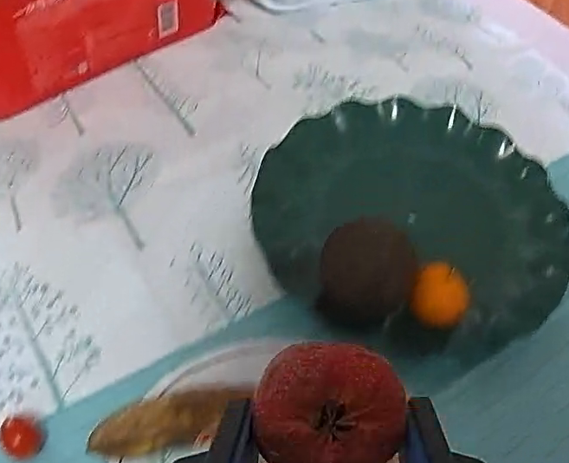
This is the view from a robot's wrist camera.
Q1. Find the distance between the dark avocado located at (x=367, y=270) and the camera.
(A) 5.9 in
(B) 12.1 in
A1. (B) 12.1 in

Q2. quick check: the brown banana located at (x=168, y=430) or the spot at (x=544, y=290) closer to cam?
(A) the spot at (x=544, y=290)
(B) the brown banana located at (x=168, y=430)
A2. (B) the brown banana located at (x=168, y=430)

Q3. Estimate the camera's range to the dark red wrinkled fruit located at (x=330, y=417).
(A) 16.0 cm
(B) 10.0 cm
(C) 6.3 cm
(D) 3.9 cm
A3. (B) 10.0 cm

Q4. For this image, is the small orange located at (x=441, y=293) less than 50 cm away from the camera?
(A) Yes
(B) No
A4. (A) Yes

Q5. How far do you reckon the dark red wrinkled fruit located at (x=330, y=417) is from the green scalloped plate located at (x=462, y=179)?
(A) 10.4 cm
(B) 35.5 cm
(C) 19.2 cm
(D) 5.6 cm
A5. (B) 35.5 cm

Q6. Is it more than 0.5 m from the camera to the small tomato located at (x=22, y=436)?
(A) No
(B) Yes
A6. (A) No

